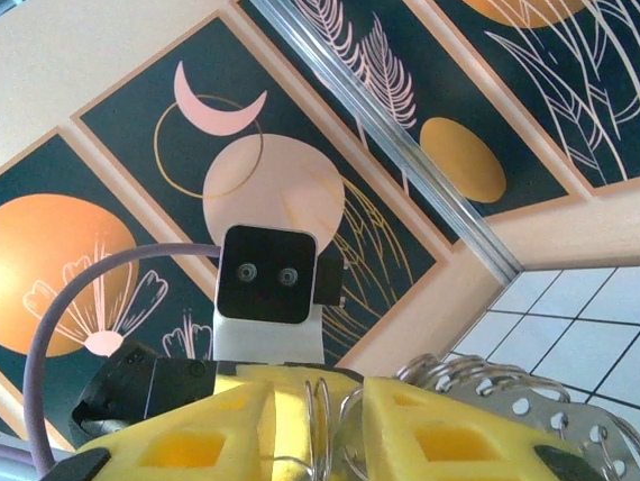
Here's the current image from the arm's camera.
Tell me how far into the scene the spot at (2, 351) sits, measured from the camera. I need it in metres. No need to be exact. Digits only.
0.68
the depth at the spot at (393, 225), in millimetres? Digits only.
830
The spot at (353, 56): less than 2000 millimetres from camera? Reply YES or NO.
YES.
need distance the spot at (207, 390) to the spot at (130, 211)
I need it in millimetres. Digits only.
634
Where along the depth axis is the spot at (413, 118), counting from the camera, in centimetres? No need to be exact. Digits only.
77
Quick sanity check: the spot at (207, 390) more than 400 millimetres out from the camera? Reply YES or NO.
NO.
